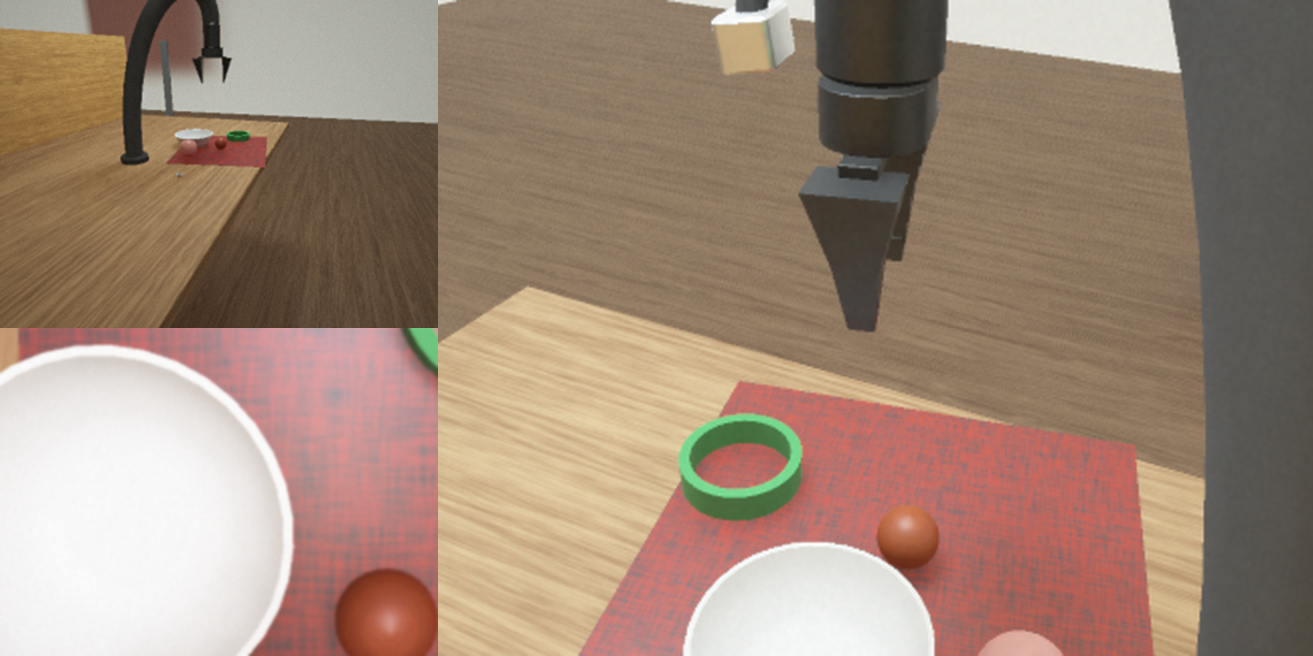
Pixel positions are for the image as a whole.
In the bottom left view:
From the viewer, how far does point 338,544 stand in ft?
1.102

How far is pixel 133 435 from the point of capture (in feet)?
1.108

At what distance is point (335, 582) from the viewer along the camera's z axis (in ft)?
1.108

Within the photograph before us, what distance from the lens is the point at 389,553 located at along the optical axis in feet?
1.094

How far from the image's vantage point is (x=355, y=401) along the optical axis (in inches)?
12.97

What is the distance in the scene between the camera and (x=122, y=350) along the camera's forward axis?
0.295m

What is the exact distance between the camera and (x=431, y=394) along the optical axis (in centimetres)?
32.5
